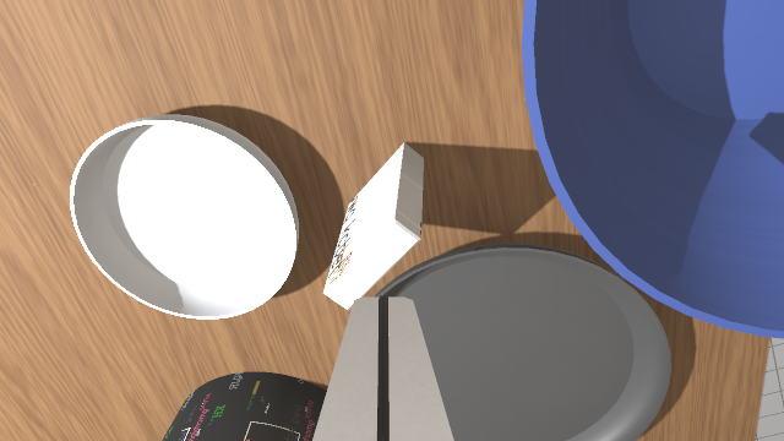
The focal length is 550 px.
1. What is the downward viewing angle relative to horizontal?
61°
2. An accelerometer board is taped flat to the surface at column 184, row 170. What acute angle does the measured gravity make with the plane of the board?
90°
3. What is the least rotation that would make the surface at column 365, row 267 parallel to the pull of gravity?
90°
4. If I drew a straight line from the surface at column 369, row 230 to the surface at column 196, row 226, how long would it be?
9.9 cm
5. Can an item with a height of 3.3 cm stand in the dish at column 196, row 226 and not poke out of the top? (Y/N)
N
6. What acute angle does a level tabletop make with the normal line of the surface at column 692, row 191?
32°
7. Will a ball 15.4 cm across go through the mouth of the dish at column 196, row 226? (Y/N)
N
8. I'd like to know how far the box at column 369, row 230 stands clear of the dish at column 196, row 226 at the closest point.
1.9 cm
